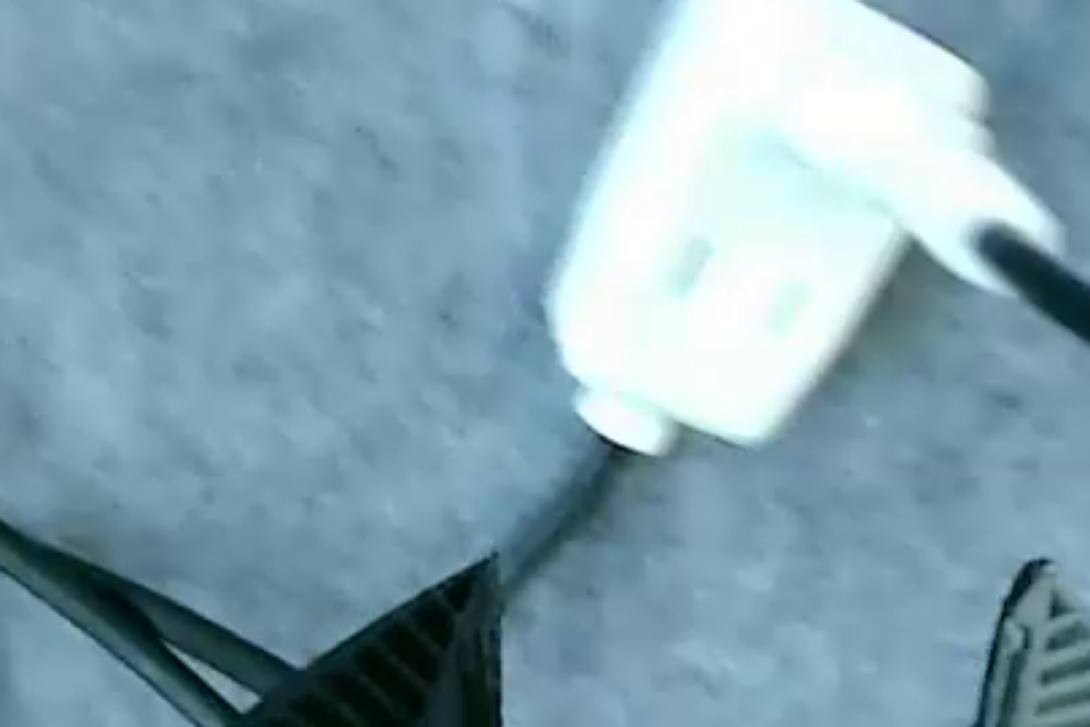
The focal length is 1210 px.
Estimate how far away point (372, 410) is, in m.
0.159
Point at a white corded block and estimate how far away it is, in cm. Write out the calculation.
Position in the image: (795, 130)
Opposite edges: (710, 432), (910, 32)
Apparent size = sqrt((910 - 710)**2 + (432 - 32)**2) = 447 px
Actual size ~ 4.9 cm
Distance from the camera = focal length * actual size / apparent size = 1210 * 4.9 / 447 = 13.3 cm
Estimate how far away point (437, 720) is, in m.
0.112
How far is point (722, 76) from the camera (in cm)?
12.5
